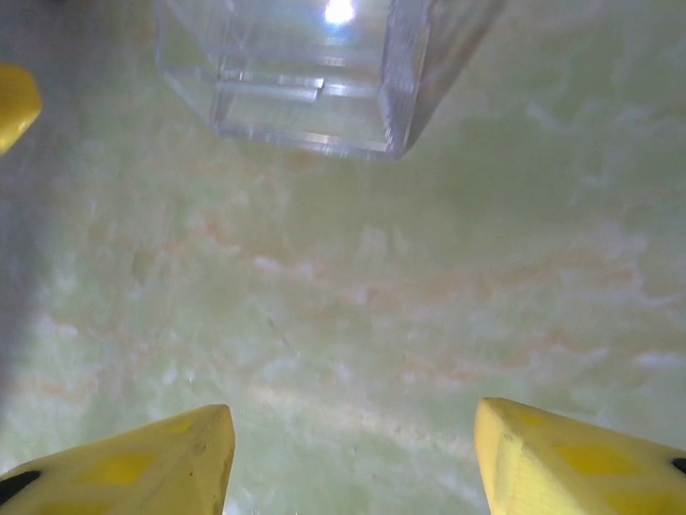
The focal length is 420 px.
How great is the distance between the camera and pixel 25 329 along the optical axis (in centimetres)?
28.1

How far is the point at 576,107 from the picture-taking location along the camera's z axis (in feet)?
0.550

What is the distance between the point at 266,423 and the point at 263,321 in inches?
2.19

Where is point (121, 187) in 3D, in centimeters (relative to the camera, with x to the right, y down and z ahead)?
(-13.4, -4.2, 24.7)

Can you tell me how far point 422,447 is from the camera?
19.7 cm

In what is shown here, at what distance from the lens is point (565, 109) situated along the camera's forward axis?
6.65 inches

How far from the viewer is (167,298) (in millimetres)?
240

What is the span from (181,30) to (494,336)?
0.226 m

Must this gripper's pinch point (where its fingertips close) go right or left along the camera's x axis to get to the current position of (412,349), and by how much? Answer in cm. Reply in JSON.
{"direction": "right", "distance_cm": 2.9}

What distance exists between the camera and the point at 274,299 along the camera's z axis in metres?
0.217

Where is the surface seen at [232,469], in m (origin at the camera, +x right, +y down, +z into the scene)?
(-0.064, 0.118, 0.233)

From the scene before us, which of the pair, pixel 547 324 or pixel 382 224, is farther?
pixel 382 224

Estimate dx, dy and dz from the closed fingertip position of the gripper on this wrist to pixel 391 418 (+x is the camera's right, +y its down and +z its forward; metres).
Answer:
(0.020, 0.041, 0.108)

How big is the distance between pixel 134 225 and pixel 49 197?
72 mm

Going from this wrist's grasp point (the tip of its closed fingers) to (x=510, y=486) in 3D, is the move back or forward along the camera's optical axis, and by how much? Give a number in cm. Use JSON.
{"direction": "back", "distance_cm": 1.8}

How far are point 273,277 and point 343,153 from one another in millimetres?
72

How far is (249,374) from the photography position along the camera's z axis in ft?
0.739

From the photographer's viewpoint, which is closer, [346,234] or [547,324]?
[547,324]

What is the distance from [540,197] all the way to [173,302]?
7.82 inches

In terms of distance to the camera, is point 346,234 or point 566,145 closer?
point 566,145

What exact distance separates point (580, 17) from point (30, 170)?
321mm

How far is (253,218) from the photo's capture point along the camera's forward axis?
21.9 centimetres

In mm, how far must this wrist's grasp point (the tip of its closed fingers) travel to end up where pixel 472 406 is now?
114

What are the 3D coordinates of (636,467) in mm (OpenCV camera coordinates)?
(44, 32, 62)

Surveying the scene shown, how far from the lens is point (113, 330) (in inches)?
10.06
